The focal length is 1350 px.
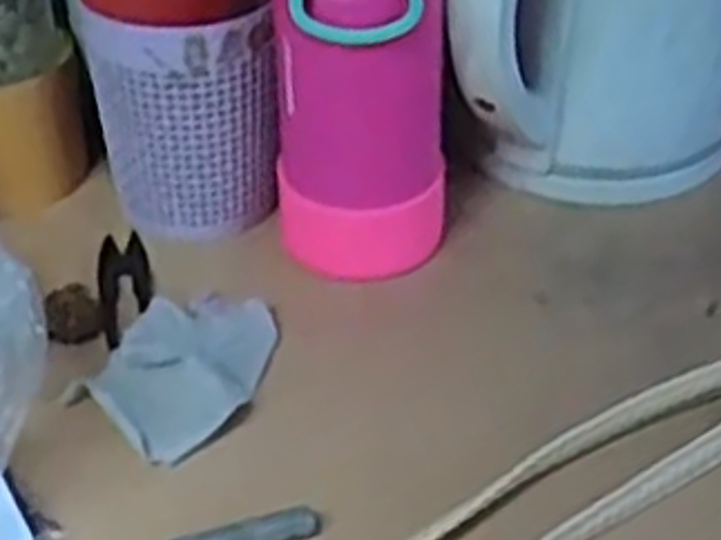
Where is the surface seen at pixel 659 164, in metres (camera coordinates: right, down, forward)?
(0.147, -0.052, 0.666)

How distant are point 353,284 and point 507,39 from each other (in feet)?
0.453

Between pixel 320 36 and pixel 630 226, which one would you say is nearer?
pixel 320 36

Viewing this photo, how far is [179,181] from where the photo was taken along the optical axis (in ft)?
2.067

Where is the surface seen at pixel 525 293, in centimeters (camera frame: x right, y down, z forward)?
(7.6, 1.1, 62.5)

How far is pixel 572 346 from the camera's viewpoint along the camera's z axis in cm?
60.2

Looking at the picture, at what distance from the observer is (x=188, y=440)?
1.760ft

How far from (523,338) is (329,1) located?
0.584 feet

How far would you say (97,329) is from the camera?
1.930ft

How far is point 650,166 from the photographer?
0.664 m

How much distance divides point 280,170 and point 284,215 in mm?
24

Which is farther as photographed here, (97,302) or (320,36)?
(97,302)

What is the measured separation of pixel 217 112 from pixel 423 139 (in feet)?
0.307

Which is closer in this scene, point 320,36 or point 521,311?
point 320,36

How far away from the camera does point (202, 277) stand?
0.642 metres

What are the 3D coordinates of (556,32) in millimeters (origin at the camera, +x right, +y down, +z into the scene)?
(91, -110, 622)

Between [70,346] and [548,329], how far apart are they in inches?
8.34

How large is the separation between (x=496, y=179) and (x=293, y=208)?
111 millimetres

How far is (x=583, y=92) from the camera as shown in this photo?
0.640 metres

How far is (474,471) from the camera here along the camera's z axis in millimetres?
592

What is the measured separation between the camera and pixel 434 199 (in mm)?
632
